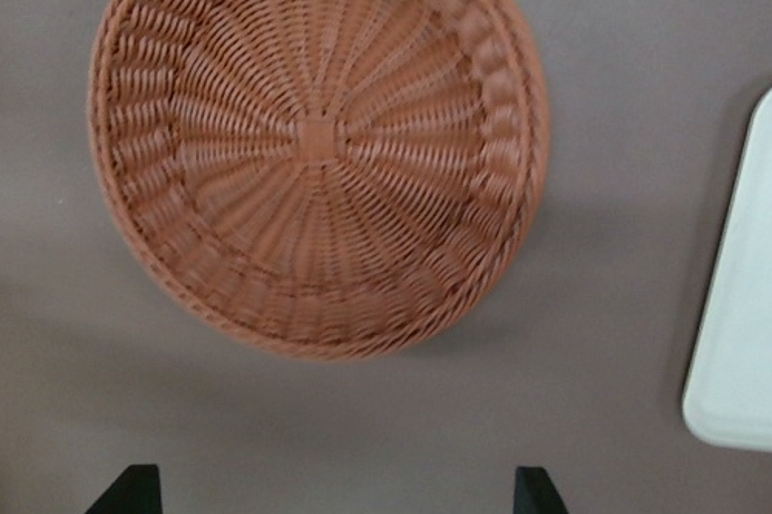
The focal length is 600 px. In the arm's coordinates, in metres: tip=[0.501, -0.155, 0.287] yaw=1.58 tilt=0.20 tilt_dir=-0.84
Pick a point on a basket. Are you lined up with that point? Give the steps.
Basket: at (314, 135)
Spot straight below the gripper: (426, 241)
Offset right in the image: about -0.077 m
Offset up in the image: about 0.074 m
Image right, in the arm's axes = (cos(yaw), sin(yaw)) = (cos(1.58), sin(1.58)) = (-0.009, 1.000)
Image up, in the arm's axes = (-sin(yaw), cos(yaw)) = (-1.000, -0.009)
Move = offset right * image right + offset up * image up = -0.077 * (-0.009, 1.000) + 0.074 * (-1.000, -0.009) = (-0.073, -0.078) m
Target = tip + move = (0.501, -0.155) + (-0.073, -0.078) = (0.428, -0.233) m
Length of the move = sqrt((-0.073)^2 + (-0.078)^2) = 0.107 m
Lined up (within 0.02 m)? 0.107 >= 0.02, so no
